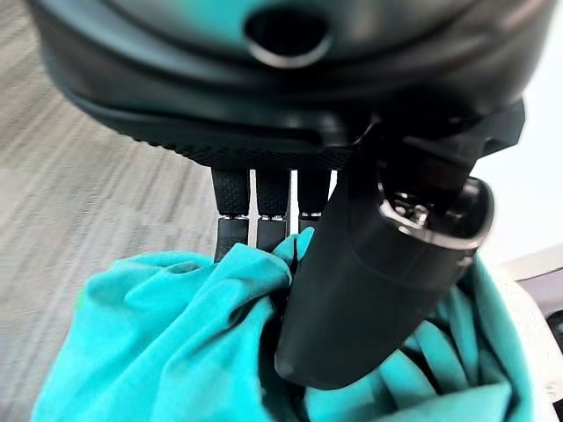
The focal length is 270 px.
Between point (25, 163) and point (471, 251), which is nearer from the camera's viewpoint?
point (471, 251)

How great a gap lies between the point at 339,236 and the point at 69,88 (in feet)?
0.212

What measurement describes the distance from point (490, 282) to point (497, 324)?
13mm

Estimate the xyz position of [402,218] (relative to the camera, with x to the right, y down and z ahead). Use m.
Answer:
(0.022, -0.001, 0.054)

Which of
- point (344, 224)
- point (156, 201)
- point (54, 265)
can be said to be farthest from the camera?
point (156, 201)

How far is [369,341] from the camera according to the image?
0.234 feet

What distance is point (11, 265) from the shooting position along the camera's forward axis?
45.1 cm

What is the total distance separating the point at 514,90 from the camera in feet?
0.174

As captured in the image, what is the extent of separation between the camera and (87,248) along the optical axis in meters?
0.535

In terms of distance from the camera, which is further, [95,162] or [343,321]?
[95,162]

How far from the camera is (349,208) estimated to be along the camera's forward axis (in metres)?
0.061

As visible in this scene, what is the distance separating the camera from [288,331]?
8.0 centimetres

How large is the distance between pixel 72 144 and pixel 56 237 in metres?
0.230

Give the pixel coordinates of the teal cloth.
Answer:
[168,334]

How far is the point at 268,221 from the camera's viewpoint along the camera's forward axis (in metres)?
0.133

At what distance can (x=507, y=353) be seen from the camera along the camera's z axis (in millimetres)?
80

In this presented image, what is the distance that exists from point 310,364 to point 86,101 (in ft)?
0.287

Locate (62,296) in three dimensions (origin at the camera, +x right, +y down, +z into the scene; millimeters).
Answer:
(-417, 135, 477)
